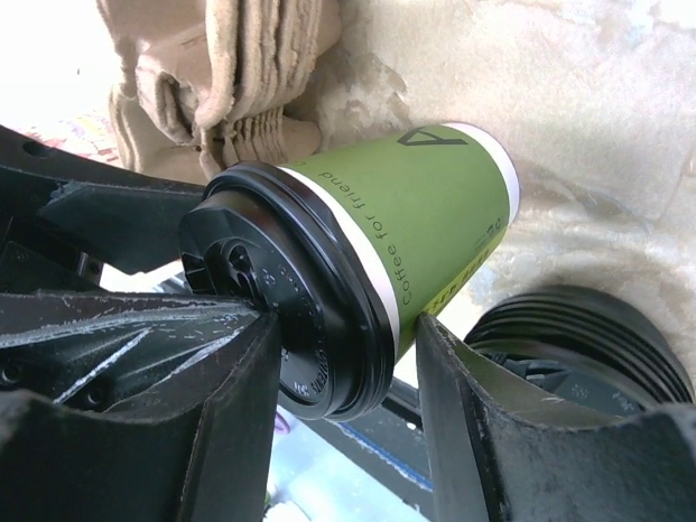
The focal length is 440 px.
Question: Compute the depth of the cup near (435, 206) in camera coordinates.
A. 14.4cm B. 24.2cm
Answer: A. 14.4cm

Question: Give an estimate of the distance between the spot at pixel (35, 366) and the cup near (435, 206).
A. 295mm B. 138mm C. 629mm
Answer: B. 138mm

